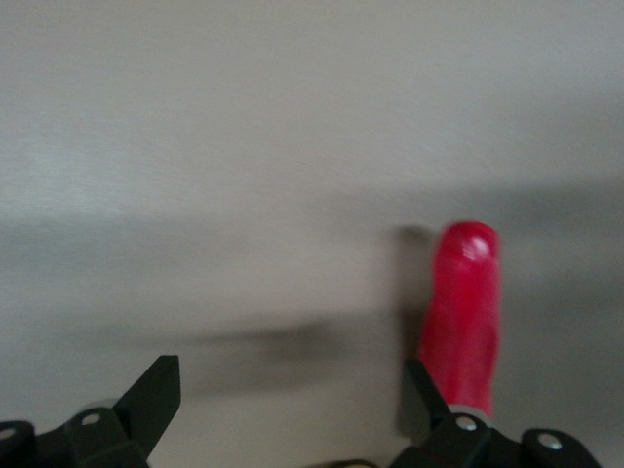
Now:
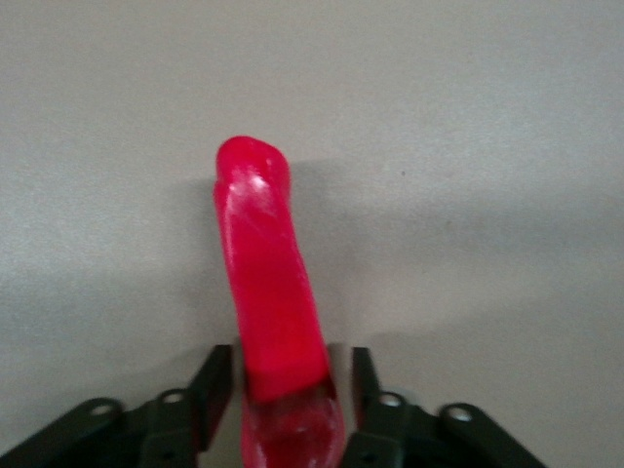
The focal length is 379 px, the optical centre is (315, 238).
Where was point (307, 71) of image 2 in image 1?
[493, 151]
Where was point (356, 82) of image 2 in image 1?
[529, 163]
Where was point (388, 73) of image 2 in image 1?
[554, 158]
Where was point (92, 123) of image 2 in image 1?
[329, 178]
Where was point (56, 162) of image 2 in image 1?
[299, 205]
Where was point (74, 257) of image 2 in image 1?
[304, 277]
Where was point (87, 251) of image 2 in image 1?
[314, 273]
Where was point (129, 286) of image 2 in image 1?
[340, 302]
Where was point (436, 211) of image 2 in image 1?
[572, 268]
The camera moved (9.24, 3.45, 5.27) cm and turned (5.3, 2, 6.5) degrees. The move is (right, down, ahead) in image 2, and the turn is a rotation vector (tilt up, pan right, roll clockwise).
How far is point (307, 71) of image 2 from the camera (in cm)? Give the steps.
Match in image 1: (493, 151)
Lens distortion: small
With the camera's turn undone = (493, 151) rotated by (-5.3, -2, -6.5) degrees = (465, 170)
Shift in x = 465 − 307 = 158 px
Pixels from centre = 465 − 315 = 150 px
Depth = (focal length × move right − pixels from centre × move ahead) ÷ shift = (379 × 9.24 − 150 × 5.27) ÷ 158 = (3501.96 − 790.5) ÷ 158 = 2711.46 ÷ 158 = 17.2 cm
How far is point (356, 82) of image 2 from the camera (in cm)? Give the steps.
Match in image 1: (529, 163)
Lens distortion: small
With the camera's turn undone = (529, 163) rotated by (-5.3, -2, -6.5) degrees = (501, 178)
Shift in x = 501 − 356 = 145 px
Pixels from centre = 501 − 315 = 186 px
Depth = (focal length × move right − pixels from centre × move ahead) ÷ shift = (379 × 9.24 − 186 × 5.27) ÷ 145 = (3501.96 − 980.22) ÷ 145 = 2521.74 ÷ 145 = 17.4 cm
